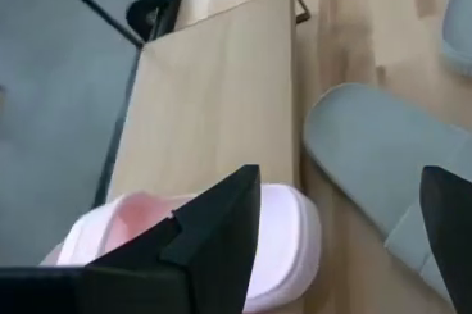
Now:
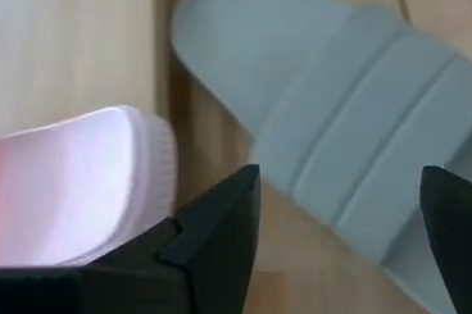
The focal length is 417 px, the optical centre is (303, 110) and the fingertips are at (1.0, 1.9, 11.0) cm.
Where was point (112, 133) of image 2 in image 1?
[281, 206]
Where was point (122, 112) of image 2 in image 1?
[287, 189]
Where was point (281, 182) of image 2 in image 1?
[414, 264]
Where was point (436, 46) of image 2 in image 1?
out of view
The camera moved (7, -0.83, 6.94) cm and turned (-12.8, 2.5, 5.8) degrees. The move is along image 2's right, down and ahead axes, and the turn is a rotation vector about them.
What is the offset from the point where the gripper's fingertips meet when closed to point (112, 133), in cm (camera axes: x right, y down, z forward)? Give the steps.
In image 1: (281, 206)
Lens distortion: small
Without the rotation = (281, 206) rotated by (12.8, -2.5, -5.8) degrees = (268, 114)
Disparity in x = 268 - 112 = 156 px
Pixels from centre = 268 - 303 = -35 px
Depth = (focal length * move right - pixels from centre * move ahead) / disparity = (417 * 7 - (-35) * 6.94) / 156 = (2919 - (-242.9)) / 156 = 3161.9 / 156 = 20.3 cm
Right of the camera = (x - centre x) * depth / focal length = (112 - 303) * 20.3 / 417 = -9.3 cm
Down from the camera = (y - centre y) * depth / focal length = (133 - 110) * 20.3 / 417 = 1.1 cm
Offset = (right, down, depth) - fingertips = (-9.3, 1.1, 20.3) - (1.0, 1.9, 11.0) = (-10.3, -0.8, 9.3) cm
Between the fingers? no
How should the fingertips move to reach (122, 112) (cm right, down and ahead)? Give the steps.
In image 1: (287, 189)
Lens distortion: small
Without the rotation = (287, 189) rotated by (12.8, -2.5, -5.8) degrees = (272, 97)
Disparity in x = 272 - 122 = 150 px
Pixels from centre = 272 - 303 = -31 px
Depth = (focal length * move right - pixels from centre * move ahead) / disparity = (417 * 7 - (-31) * 6.94) / 150 = (2919 - (-215.14)) / 150 = 3134.14 / 150 = 20.9 cm
Right of the camera = (x - centre x) * depth / focal length = (122 - 303) * 20.9 / 417 = -9.1 cm
Down from the camera = (y - centre y) * depth / focal length = (112 - 110) * 20.9 / 417 = 0.1 cm
Offset = (right, down, depth) - fingertips = (-9.1, 0.1, 20.9) - (1.0, 1.9, 11.0) = (-10.1, -1.8, 9.9) cm
Between the fingers? no
